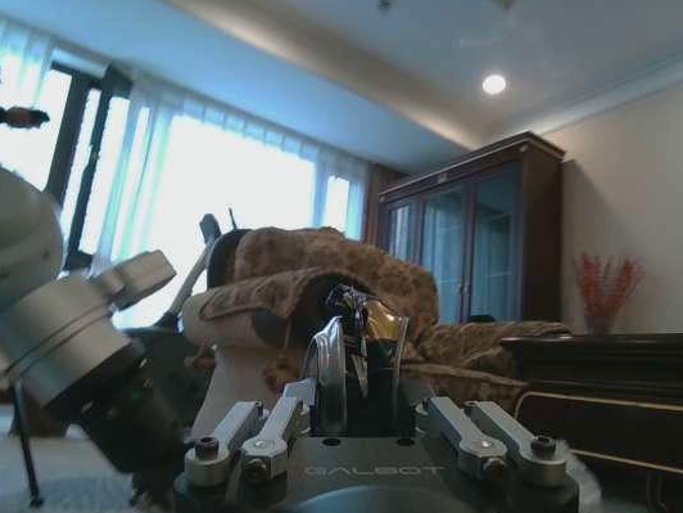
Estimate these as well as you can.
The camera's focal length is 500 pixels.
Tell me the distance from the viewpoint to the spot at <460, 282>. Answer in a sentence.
The spot at <460, 282> sits about 3.63 metres away.

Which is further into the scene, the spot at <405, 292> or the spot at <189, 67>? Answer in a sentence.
The more distant is the spot at <189, 67>.

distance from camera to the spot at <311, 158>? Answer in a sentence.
I'd say 4.45 metres.

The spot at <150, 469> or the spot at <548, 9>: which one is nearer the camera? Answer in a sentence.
Pretty sure it's the spot at <150, 469>.

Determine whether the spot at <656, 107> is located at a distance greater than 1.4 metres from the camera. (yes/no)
Yes.

